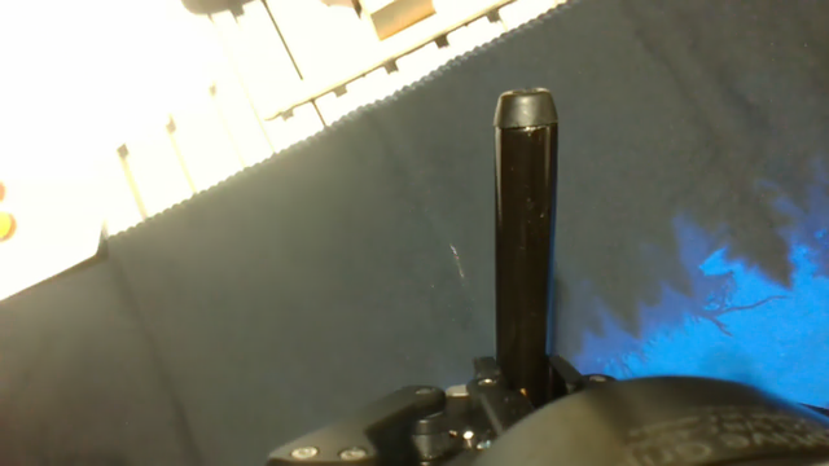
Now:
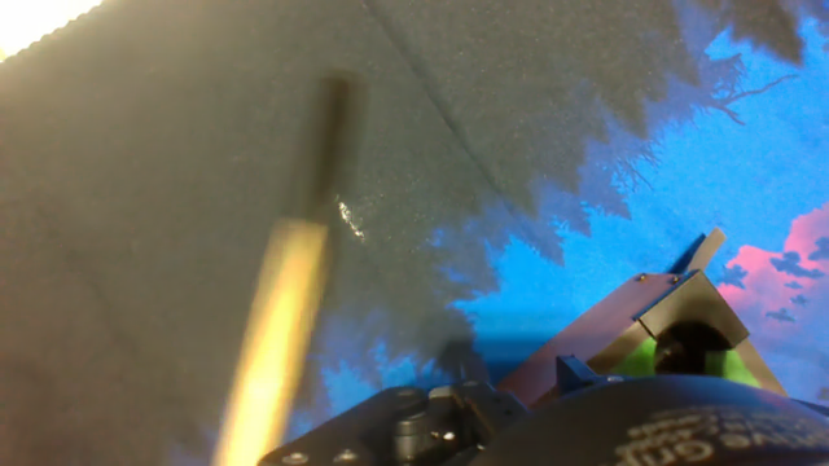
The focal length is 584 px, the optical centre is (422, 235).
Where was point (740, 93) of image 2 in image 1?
[730, 307]
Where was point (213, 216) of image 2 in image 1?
[271, 359]
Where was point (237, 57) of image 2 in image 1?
[308, 235]
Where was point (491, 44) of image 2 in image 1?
hidden
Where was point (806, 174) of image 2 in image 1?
[788, 388]
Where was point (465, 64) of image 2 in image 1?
[486, 257]
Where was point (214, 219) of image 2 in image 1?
[272, 362]
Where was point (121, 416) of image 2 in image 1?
out of view
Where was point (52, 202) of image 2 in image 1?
[157, 333]
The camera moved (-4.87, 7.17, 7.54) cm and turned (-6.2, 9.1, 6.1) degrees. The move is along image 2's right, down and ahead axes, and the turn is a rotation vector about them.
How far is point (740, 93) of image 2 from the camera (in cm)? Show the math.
Same point in image 1: (730, 307)
Lens distortion: small
Without the rotation = (730, 307) rotated by (6.2, -9.1, -6.1) degrees = (621, 215)
Shift in y = 215 - 93 = 122 px
Pixels from centre = 215 - 235 = -20 px
Depth = (focal length * move down - pixels from centre * move ahead) / shift = (584 * 7.17 - (-20) * 7.54) / 122 = (4187.28 - (-150.8)) / 122 = 4338.08 / 122 = 35.6 cm
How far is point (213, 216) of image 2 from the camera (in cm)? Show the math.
Same point in image 1: (271, 359)
Lens distortion: small
Without the rotation = (271, 359) rotated by (6.2, -9.1, -6.1) degrees = (183, 320)
Shift in y = 320 - 216 = 104 px
Pixels from centre = 320 - 235 = 85 px
Depth = (focal length * move down - pixels from centre * move ahead) / shift = (584 * 7.17 - 85 * 7.54) / 104 = (4187.28 - 640.9) / 104 = 3546.38 / 104 = 34.1 cm
